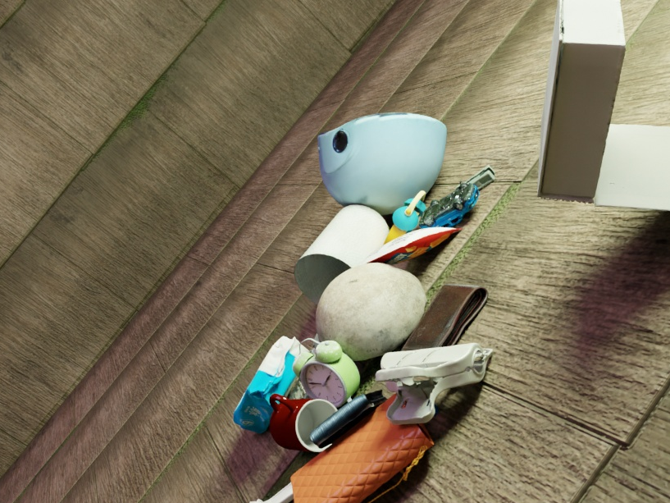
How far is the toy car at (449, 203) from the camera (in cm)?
122.2
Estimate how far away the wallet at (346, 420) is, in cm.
95.5
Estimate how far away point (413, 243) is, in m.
1.18
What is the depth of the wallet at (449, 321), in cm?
101.9
